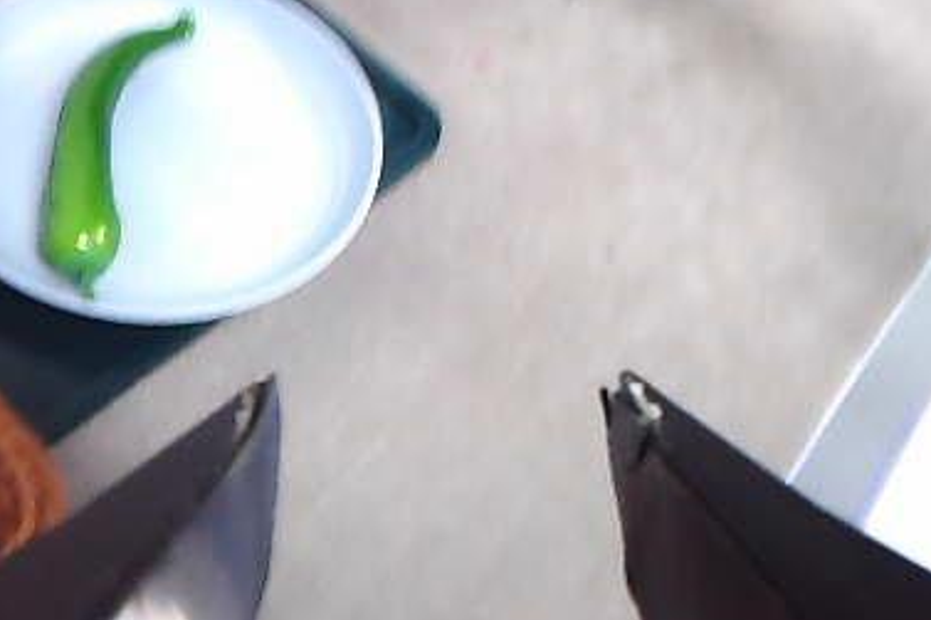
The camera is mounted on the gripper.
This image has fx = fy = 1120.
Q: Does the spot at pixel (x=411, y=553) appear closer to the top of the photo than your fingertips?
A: no
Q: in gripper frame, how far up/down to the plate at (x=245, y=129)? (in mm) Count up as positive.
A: -95
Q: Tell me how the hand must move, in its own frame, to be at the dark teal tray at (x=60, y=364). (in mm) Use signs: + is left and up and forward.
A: [+157, -156, +287]
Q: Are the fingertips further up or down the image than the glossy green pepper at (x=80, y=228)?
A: down
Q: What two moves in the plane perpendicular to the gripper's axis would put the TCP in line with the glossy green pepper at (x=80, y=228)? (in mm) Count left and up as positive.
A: [+152, -107]
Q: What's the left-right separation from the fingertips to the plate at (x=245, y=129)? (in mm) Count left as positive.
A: +100
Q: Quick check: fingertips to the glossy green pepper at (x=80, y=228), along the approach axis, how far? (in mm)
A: 315
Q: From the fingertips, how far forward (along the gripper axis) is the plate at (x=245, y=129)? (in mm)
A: 413
